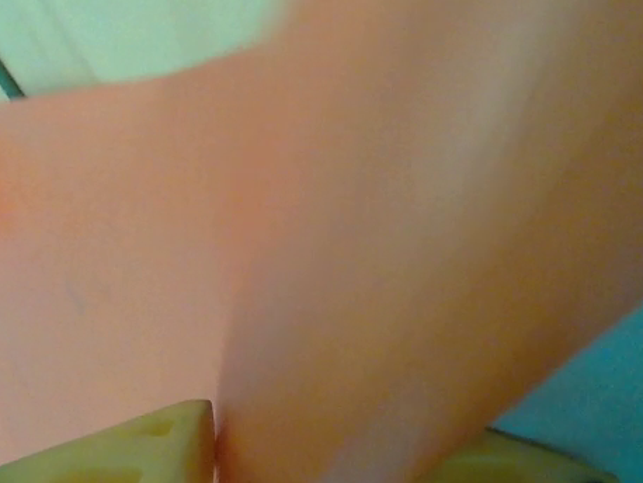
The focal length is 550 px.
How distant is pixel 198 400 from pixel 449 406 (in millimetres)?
39

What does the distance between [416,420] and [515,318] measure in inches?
0.96

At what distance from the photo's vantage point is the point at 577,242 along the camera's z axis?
2.45 inches

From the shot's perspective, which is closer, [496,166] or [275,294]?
[496,166]

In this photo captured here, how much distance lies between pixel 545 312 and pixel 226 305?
0.192ft

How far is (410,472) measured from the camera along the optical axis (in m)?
0.071

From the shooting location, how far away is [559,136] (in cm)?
6.0

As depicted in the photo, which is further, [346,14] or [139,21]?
[139,21]

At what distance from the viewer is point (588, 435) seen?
0.068 metres

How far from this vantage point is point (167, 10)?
0.334 feet

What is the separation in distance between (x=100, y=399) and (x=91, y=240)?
0.051 m

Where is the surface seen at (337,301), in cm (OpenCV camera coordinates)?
(0.2, 0.9, 8.5)

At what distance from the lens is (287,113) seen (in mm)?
84

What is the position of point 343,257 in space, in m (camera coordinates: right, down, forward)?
(0.003, 0.002, 0.083)

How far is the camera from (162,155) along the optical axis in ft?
0.355

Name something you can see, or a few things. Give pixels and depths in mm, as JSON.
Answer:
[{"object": "paper", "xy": [400, 200], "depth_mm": 75}]

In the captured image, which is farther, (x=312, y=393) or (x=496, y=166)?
(x=312, y=393)

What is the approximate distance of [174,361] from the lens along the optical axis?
0.403ft
